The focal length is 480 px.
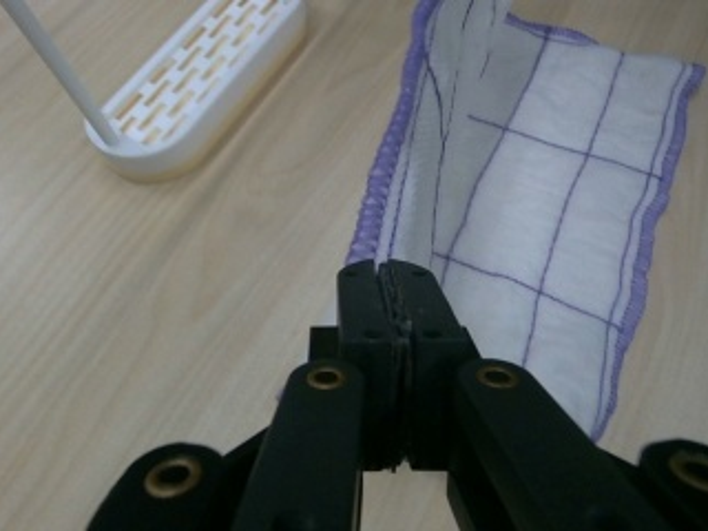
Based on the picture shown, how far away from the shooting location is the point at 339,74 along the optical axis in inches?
11.67

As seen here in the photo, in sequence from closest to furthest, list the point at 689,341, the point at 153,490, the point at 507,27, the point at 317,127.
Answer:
the point at 153,490
the point at 689,341
the point at 317,127
the point at 507,27

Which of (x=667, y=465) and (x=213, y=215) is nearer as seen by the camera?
(x=667, y=465)

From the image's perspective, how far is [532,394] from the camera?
6.7cm

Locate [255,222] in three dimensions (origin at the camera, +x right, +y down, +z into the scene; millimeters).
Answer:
(-52, -23, 253)

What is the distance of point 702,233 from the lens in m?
0.241

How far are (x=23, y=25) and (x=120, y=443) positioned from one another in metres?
0.174

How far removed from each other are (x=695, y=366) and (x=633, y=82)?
0.547ft

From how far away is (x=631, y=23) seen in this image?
0.304 metres

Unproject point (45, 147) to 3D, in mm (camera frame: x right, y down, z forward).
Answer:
(-185, -71, 281)

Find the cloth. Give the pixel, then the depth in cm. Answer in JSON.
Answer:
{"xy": [538, 200], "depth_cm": 25.1}

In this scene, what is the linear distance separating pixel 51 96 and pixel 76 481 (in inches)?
9.22

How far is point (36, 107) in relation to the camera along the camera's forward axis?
295 millimetres

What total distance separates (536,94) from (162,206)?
8.79 inches

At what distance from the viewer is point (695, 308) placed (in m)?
0.225

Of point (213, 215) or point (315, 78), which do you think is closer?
point (213, 215)

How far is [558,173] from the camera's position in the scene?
0.257m

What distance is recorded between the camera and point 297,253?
0.803 ft
